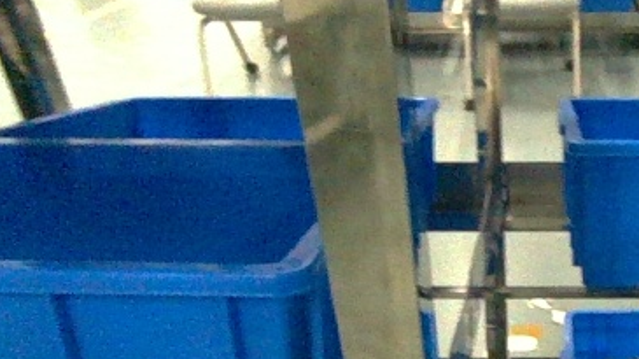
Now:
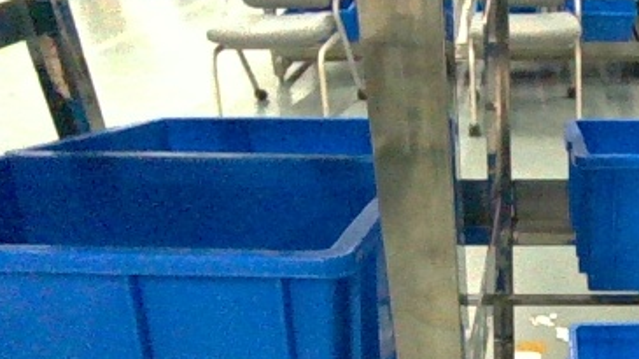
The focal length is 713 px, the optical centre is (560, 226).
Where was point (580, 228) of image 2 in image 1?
[574, 219]
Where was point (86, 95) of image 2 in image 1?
[47, 73]
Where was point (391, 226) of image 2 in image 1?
[337, 252]
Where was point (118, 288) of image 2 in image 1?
[40, 308]
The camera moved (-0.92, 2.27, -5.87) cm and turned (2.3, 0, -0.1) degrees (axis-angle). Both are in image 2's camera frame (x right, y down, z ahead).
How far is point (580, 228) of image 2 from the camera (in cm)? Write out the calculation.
Same point in image 1: (574, 219)
Lens distortion: small
With the camera's turn undone = (574, 219) rotated by (-2.3, 0, 0.1) degrees = (574, 248)
Parallax in y = 248 − 228 = 20 px
Pixels from centre = 248 − 226 = 22 px
Depth = (focal length × move down − pixels from centre × move ahead) / parallax = (713 × 2.27 − 22 × (-5.87)) / 20 = (1618.51 − (-129.14)) / 20 = 1747.65 / 20 = 87.4 cm
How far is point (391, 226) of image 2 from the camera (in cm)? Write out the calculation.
Same point in image 1: (337, 252)
Lens distortion: small
With the camera's turn undone = (337, 252) rotated by (-2.3, 0, 0.1) degrees = (336, 280)
Parallax in x = 336 − 391 = -55 px
Pixels from centre = 336 − 560 = -224 px
Depth = (focal length × move right − pixels from centre × move ahead) / parallax = (713 × (-0.92) − (-224) × (-5.87)) / (-55) = (-655.96 − 1314.88) / (-55) = -1970.84 / (-55) = 35.8 cm
